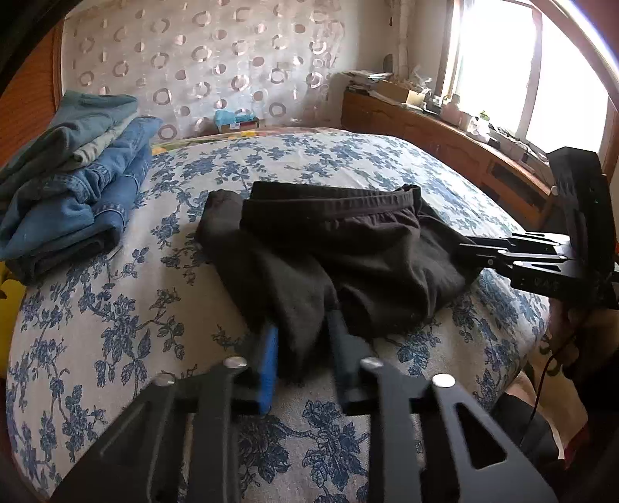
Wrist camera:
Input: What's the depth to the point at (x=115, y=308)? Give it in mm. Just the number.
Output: 121
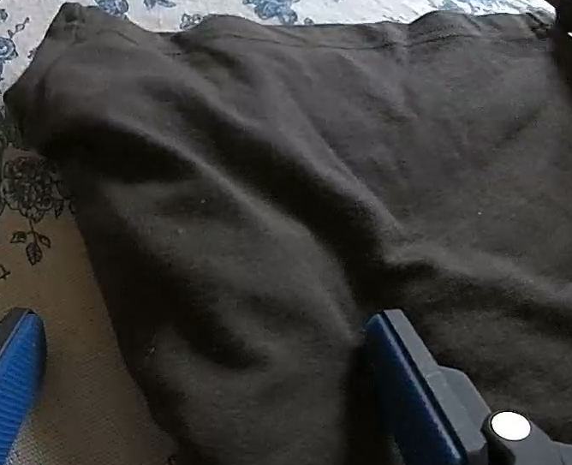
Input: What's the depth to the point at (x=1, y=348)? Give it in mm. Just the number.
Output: 88
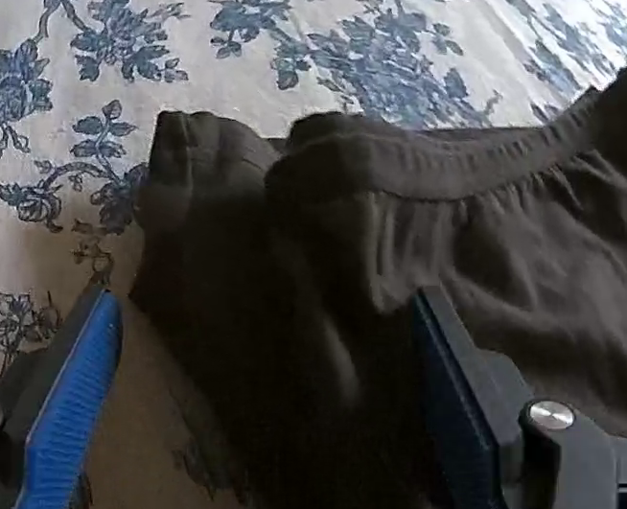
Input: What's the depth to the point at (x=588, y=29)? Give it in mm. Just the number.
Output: 270
